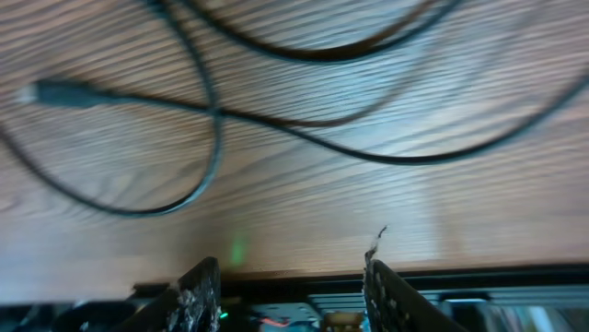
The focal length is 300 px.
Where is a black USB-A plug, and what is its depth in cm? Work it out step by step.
Location: (62, 93)
Edges: (21, 90), (116, 97)
Size in the image = √((116 − 21)² + (97 − 90)²) = 95 px
Actual size ≈ 5.1 cm
Distance from the camera = focal length × actual size ÷ size in the image = 300 × 5.1 ÷ 95 = 16.1 cm
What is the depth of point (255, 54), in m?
0.129
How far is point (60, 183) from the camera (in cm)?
22.2
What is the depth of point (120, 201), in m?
0.236
